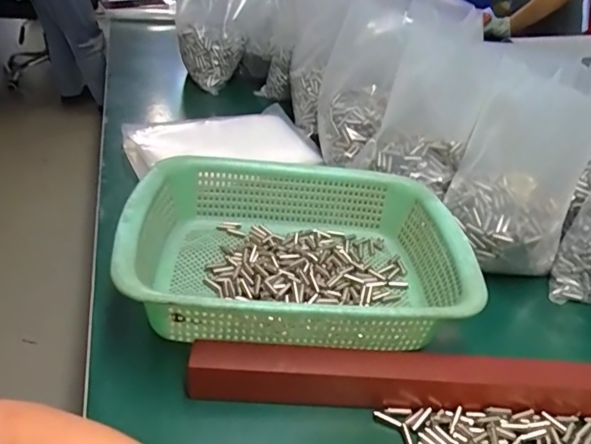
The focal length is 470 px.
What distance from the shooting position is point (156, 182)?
438 millimetres

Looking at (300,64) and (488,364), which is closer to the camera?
(488,364)

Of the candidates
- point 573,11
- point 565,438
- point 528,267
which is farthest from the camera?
point 573,11

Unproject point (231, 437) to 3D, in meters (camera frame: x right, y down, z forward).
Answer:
(-0.047, 0.157, 0.344)

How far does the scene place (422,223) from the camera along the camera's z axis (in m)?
0.489

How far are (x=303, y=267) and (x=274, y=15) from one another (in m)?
0.510

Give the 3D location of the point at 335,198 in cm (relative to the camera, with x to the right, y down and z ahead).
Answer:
(4.4, -2.6, 52.0)

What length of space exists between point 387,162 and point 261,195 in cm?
15.2

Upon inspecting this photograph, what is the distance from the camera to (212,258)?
0.467 meters

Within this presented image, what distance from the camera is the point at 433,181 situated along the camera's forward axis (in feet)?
1.747

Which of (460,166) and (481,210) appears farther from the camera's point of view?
(460,166)

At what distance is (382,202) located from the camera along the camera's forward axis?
524 millimetres

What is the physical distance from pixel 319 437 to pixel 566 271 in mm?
326

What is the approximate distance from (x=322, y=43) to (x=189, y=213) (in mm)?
373

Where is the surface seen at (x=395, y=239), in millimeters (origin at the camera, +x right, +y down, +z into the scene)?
(113, 20, 528)

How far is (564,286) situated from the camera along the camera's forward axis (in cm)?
48.9

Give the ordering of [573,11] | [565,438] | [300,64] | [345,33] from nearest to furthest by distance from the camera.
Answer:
[565,438], [345,33], [300,64], [573,11]

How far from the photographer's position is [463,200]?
1.588 ft

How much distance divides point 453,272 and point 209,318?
21.4cm

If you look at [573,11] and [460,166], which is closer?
[460,166]

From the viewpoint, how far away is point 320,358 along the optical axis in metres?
0.351

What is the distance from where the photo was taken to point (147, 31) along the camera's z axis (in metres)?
1.093

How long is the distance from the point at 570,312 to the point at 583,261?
2.21 inches
